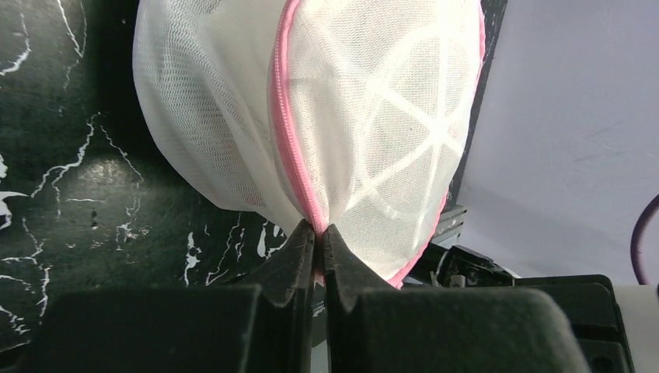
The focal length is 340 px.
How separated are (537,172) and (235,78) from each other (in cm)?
67.3

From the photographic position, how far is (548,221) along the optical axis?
2.091 ft

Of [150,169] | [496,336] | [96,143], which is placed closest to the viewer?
[496,336]

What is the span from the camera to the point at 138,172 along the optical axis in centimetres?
18.7

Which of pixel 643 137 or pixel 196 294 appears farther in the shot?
pixel 643 137

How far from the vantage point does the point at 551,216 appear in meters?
0.634

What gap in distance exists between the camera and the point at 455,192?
0.704 meters

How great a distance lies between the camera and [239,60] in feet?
0.437

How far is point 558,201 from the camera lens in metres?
0.624

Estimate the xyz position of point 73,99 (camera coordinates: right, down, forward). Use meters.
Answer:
(-0.117, -0.042, 0.155)

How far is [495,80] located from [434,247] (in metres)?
0.395

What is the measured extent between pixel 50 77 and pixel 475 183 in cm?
72.4

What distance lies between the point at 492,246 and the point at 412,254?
24.23 inches

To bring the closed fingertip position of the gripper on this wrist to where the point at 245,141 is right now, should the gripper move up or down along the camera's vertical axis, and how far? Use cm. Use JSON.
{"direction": "up", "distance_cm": 3.8}

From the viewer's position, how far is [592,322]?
16.7 cm

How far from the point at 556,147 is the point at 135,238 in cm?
69.6

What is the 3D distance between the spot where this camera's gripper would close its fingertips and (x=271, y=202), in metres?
0.025

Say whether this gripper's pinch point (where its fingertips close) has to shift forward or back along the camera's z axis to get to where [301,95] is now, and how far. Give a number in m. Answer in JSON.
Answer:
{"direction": "back", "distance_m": 0.028}

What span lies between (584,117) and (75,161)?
732 millimetres

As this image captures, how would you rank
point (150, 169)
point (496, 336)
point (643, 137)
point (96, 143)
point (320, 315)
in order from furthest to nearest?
point (643, 137)
point (320, 315)
point (150, 169)
point (96, 143)
point (496, 336)

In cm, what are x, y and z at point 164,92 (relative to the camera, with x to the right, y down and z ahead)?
(-6.9, -4.2, 14.4)

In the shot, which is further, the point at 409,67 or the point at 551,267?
the point at 551,267

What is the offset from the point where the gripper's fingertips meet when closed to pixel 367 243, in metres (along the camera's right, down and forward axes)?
(0.024, 0.008, 0.012)

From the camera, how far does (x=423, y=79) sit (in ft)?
0.487

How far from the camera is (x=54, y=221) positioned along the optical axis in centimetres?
16.2

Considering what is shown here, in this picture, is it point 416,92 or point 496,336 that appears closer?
point 496,336

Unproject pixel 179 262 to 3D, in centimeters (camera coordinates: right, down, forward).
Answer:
(-9.6, 4.8, 22.2)
